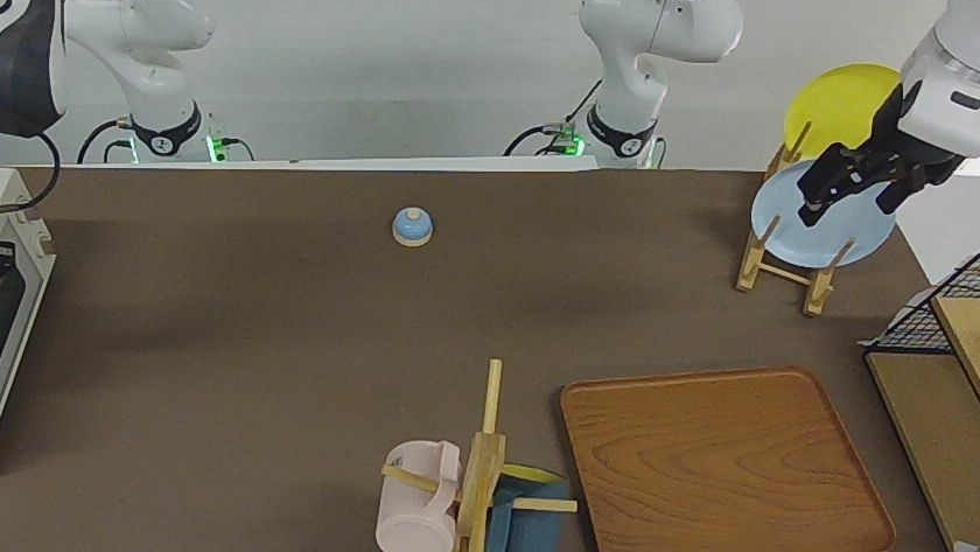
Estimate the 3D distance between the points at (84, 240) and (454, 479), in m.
0.764
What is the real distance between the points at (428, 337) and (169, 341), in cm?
37.5
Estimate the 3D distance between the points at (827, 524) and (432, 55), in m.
1.335
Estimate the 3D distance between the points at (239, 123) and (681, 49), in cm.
118.2
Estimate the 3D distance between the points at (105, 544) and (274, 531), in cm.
20.3
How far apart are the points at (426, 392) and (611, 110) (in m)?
0.641
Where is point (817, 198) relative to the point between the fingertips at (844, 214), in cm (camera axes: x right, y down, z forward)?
-6.5, -0.6, -6.3
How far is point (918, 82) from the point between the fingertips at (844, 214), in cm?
20.0
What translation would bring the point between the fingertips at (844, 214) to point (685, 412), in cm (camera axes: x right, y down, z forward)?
-7.8, 24.0, 21.8
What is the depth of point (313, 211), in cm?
118.5
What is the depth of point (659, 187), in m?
1.225
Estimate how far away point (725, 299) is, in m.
1.092
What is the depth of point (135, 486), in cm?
90.7
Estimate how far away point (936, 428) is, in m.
0.956
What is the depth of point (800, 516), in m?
0.897
